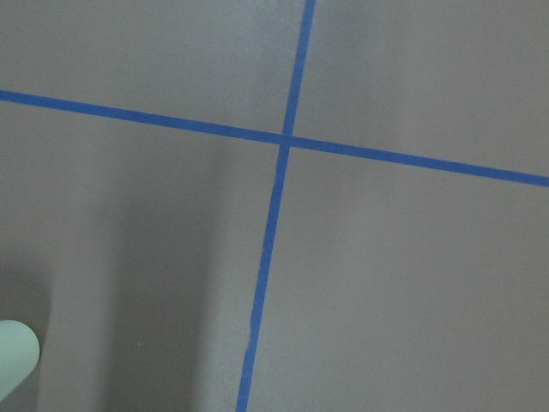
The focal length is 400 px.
<question>Could you check if the spot at (211, 291) is closer to the camera than 27 inches?
1: No
2: Yes</question>
<answer>2: Yes</answer>
<question>Could you check if the spot at (402, 106) is closer to the camera than 20 inches?
1: Yes
2: No</question>
<answer>1: Yes</answer>
<question>Could you check if the spot at (64, 336) is closer to the camera than 23 inches?
1: No
2: Yes</question>
<answer>2: Yes</answer>
<question>Could you check if the spot at (203, 180) is closer to the camera than 30 inches?
1: No
2: Yes</question>
<answer>2: Yes</answer>
